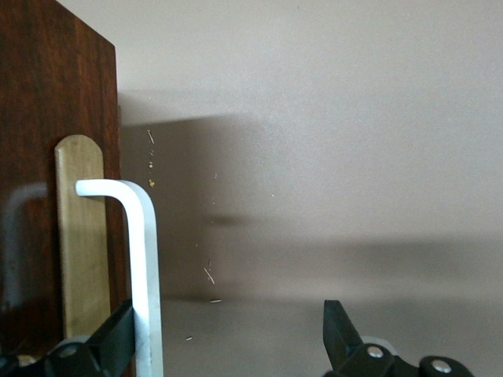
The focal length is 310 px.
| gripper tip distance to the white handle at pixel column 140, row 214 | 73 millimeters. |
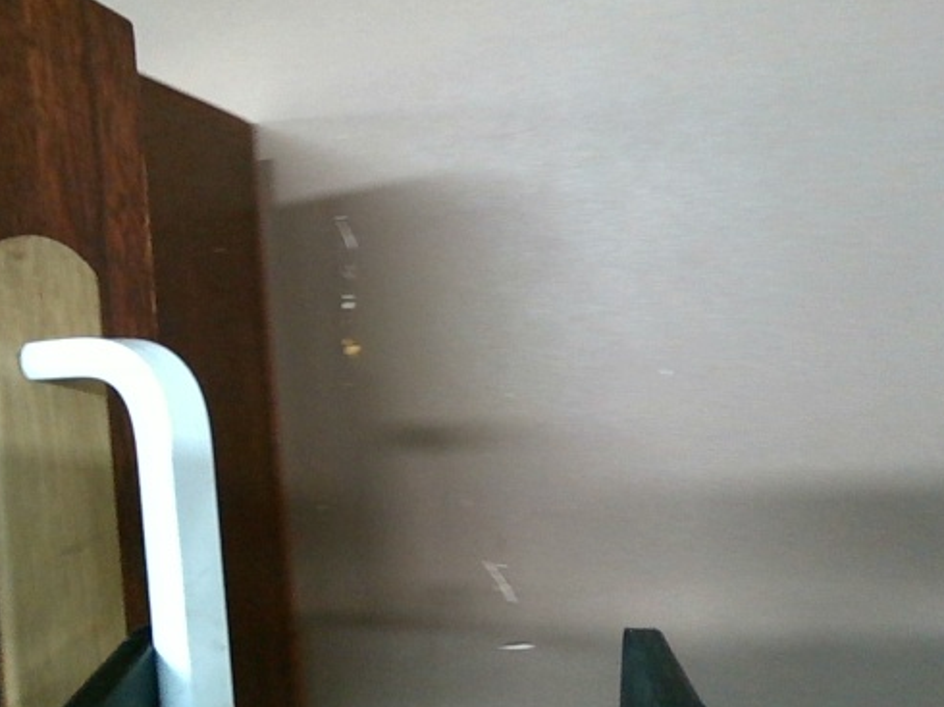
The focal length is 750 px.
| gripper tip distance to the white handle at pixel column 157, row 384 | 79 millimeters. |
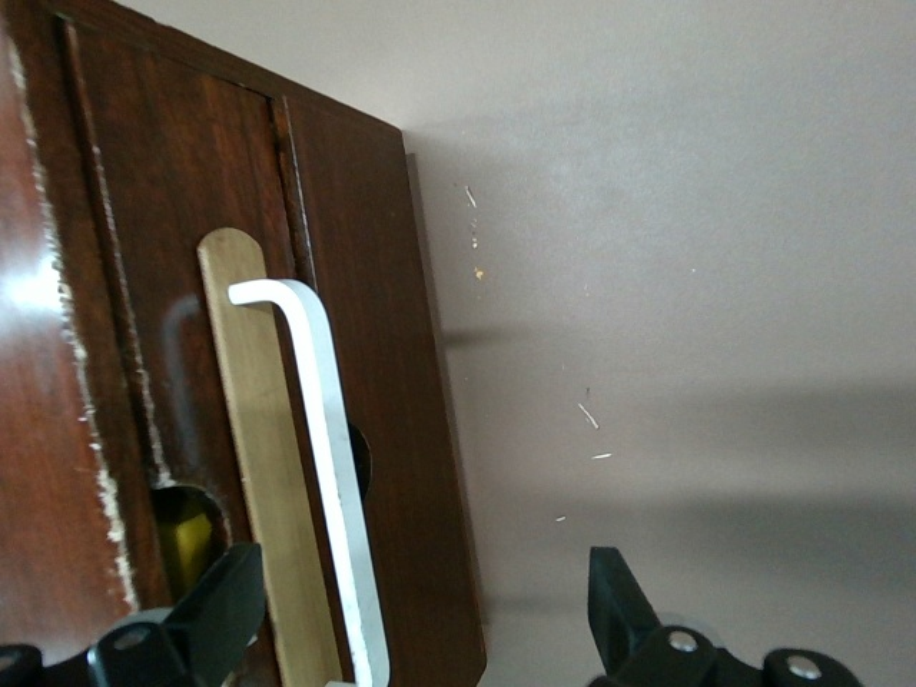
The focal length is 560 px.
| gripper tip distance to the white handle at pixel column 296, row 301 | 94 millimeters. |
